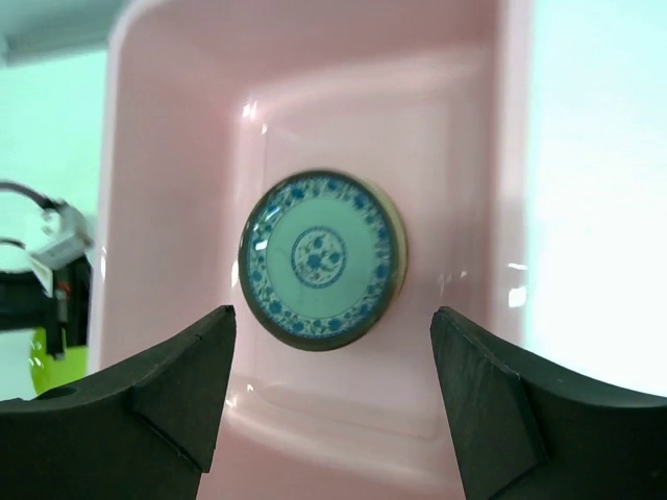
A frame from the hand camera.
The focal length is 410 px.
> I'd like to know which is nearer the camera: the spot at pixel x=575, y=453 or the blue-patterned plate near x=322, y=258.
The spot at pixel x=575, y=453.
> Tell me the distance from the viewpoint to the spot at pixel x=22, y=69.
Around 609 millimetres.
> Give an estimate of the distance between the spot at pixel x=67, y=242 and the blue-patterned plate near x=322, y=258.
Around 226 millimetres.
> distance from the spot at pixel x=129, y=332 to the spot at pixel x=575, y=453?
Around 358 millimetres.
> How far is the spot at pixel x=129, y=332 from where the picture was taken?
Around 345 millimetres.
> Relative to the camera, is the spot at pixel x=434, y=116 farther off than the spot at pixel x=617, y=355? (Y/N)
Y.
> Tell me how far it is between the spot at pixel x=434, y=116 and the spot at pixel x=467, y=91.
Around 34 millimetres.
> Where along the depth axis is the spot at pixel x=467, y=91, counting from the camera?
Around 351 millimetres.
